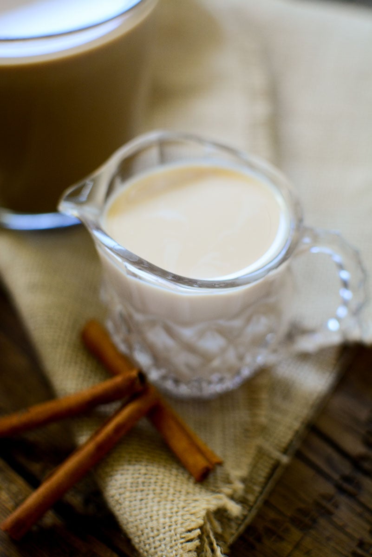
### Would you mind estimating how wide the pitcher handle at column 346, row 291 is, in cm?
2.9 cm

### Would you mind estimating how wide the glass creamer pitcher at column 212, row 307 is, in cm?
10.6 cm

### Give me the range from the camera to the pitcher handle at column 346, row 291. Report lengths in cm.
31.5 cm

